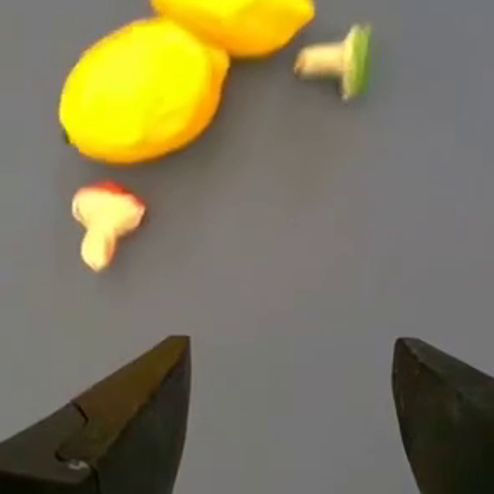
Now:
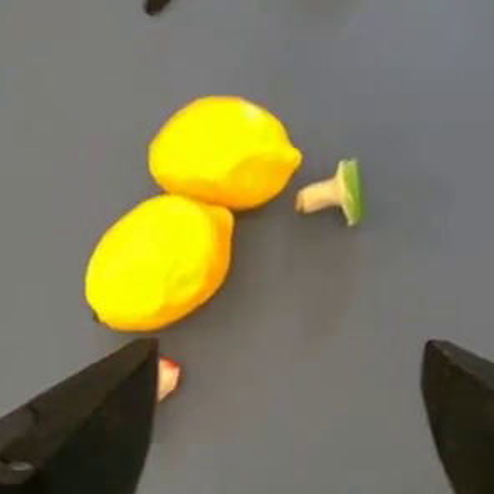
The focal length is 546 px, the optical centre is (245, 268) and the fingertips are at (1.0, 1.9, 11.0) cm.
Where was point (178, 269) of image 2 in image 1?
[162, 106]
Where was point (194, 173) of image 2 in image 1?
[196, 3]
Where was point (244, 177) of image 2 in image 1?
[249, 21]
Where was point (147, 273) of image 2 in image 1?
[128, 103]
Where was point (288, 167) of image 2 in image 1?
[297, 21]
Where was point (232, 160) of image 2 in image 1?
out of view
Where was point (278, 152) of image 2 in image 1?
[290, 1]
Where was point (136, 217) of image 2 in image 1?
[125, 40]
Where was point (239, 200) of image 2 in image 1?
[239, 44]
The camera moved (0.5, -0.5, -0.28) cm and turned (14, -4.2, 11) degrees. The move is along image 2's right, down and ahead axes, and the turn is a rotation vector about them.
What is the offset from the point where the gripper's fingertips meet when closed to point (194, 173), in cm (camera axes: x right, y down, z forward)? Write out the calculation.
Match in image 1: (196, 3)
Lens distortion: small
Without the rotation = (196, 3) rotated by (-14, 4.2, -11) degrees = (205, 162)
Shift in x = 205 - 194 = 11 px
Pixels from centre = 205 - 245 = -40 px
Depth = (focal length * move right - pixels from centre * move ahead) / shift = (546 * 0.5 - (-40) * (-0.28)) / 11 = (273 - 11.2) / 11 = 261.8 / 11 = 23.8 cm
Right of the camera = (x - centre x) * depth / focal length = (194 - 245) * 23.8 / 546 = -2.2 cm
Down from the camera = (y - centre y) * depth / focal length = (173 - 268) * 23.8 / 546 = -4.1 cm
Offset = (right, down, depth) - fingertips = (-2.2, -4.1, 23.8) - (1.0, 1.9, 11.0) = (-3.2, -6.0, 12.8) cm
Is that point where the fingertips would close? no
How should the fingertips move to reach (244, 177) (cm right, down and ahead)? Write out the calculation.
Match in image 1: (249, 21)
Lens distortion: small
Without the rotation = (249, 21) rotated by (-14, 4.2, -11) degrees = (256, 167)
Shift in x = 256 - 244 = 12 px
Pixels from centre = 256 - 245 = 11 px
Depth = (focal length * move right - pixels from centre * move ahead) / shift = (546 * 0.5 - 11 * (-0.28)) / 12 = (273 - (-3.08)) / 12 = 276.08 / 12 = 23.0 cm
Right of the camera = (x - centre x) * depth / focal length = (244 - 245) * 23.0 / 546 = 0.0 cm
Down from the camera = (y - centre y) * depth / focal length = (177 - 268) * 23.0 / 546 = -3.8 cm
Offset = (right, down, depth) - fingertips = (0.0, -3.8, 23.0) - (1.0, 1.9, 11.0) = (-1.0, -5.7, 12.0) cm
Is that point where the fingertips would close? no
